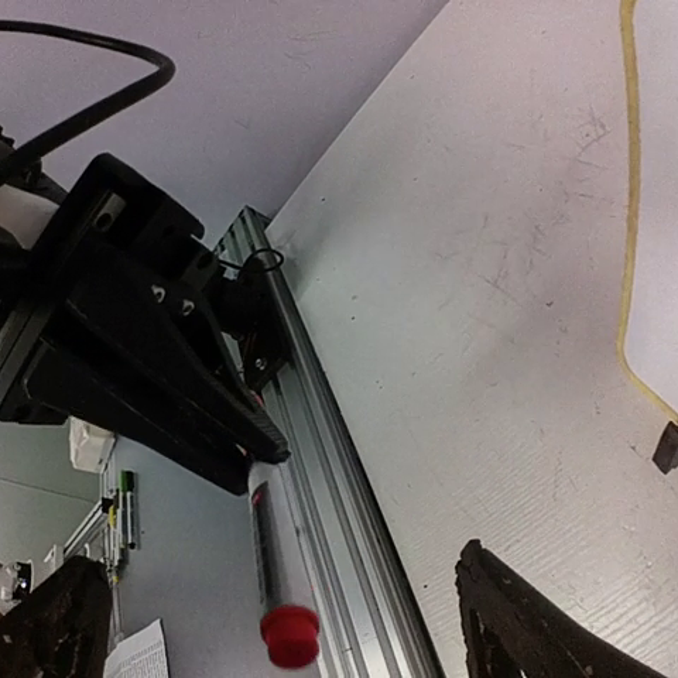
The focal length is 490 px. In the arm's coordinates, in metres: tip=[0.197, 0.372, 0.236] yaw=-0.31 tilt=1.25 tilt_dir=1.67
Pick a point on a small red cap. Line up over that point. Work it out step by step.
Small red cap: pixel (290, 629)
Spot straight below the gripper: (596, 573)
Gap right in the image ~ 0.004 m
Gap up in the image ~ -0.009 m
Image right, in the arm's axes = (cos(yaw), sin(yaw)) = (cos(-0.31), sin(-0.31)) = (0.952, -0.305)
Image up, in the arm's axes = (-sin(yaw), cos(yaw)) = (0.305, 0.952)
Move = gap right * image right + gap up * image up = 0.004 * (0.952, -0.305) + (-0.009) * (0.305, 0.952) = (0.001, -0.010) m
New position = tip + move = (0.197, 0.372) + (0.001, -0.010) = (0.198, 0.362) m
Distance to move = sqrt(0.001**2 + (-0.010)**2) = 0.010 m
Lined up before the move (within 0.02 m)? 0.010 < 0.02, so yes
